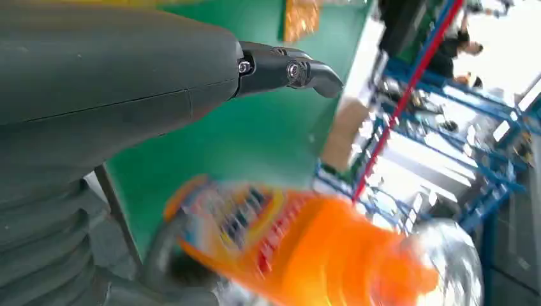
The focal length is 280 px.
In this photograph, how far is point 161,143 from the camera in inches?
14.29

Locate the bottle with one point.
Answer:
(305, 255)
